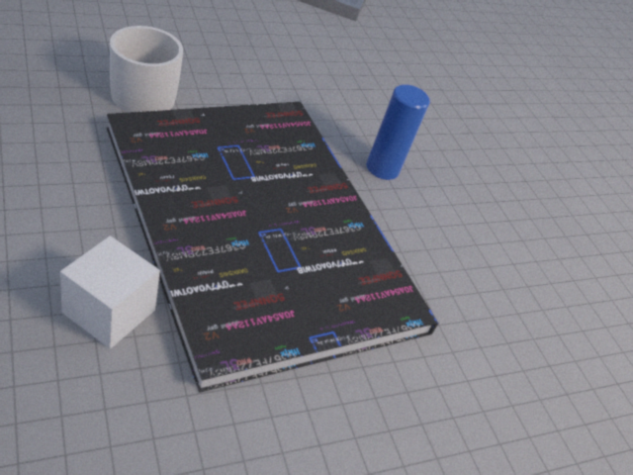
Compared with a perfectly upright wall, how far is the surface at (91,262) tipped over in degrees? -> 90 degrees
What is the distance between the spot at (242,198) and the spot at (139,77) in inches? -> 4.4 inches
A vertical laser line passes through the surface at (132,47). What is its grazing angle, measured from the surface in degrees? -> 1 degree
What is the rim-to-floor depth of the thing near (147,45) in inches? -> 1.6 inches
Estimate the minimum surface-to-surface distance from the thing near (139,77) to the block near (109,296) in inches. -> 5.7 inches
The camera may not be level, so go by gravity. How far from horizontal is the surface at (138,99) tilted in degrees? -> 87 degrees
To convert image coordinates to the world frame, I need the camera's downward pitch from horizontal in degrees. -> 44 degrees
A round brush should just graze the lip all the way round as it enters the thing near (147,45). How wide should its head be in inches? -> 1.7 inches
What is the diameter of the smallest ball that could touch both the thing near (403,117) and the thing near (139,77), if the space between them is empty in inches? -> 5.7 inches
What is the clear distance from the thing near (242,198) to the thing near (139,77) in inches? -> 0.3 inches
